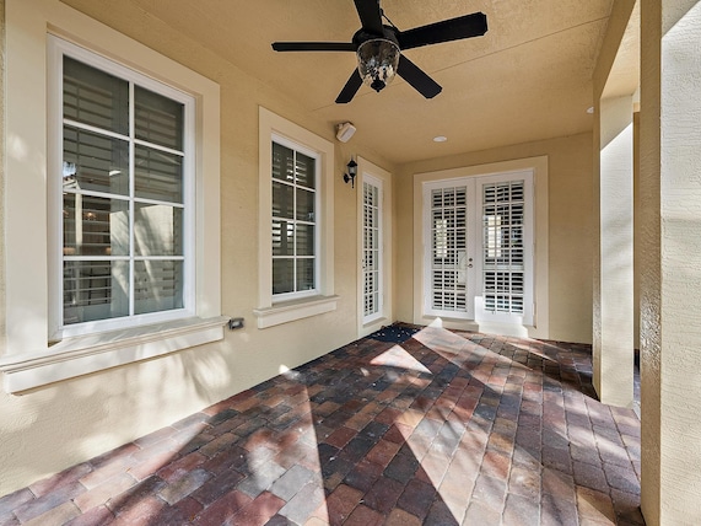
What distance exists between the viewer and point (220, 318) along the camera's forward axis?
101 inches

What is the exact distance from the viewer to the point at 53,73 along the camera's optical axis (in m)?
1.84

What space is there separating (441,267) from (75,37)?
4630 mm

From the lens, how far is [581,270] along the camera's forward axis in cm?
399

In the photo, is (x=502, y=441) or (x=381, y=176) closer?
(x=502, y=441)

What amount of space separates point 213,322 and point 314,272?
1.50m

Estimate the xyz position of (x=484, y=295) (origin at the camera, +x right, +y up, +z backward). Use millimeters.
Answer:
(2036, -491, -4655)

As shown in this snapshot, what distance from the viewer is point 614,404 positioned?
2.33 m

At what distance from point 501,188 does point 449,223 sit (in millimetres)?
894

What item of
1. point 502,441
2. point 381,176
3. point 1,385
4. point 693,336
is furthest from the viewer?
point 381,176

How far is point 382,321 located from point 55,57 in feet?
14.3

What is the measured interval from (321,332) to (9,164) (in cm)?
273

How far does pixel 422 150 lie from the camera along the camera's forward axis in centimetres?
469

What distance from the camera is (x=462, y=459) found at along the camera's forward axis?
70.2 inches

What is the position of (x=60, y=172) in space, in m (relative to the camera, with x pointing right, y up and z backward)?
(-1.65, 0.52, -1.88)

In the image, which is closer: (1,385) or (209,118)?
(1,385)

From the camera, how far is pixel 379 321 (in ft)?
16.2

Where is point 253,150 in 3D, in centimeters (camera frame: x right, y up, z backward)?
(-86, 101, -287)

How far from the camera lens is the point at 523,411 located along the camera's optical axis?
2.30 meters

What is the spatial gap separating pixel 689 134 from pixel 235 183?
9.11ft

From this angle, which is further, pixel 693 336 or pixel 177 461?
pixel 177 461

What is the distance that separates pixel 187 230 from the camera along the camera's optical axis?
8.16 feet

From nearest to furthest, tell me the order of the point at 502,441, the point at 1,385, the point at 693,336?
the point at 693,336
the point at 1,385
the point at 502,441
